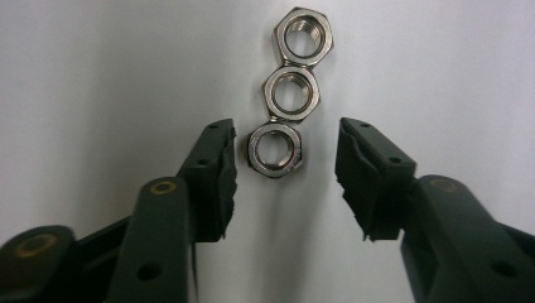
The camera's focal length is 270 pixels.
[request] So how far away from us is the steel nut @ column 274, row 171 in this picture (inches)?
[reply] 4.3 in from the camera.
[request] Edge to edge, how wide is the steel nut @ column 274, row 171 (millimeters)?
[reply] Just about 21 mm.
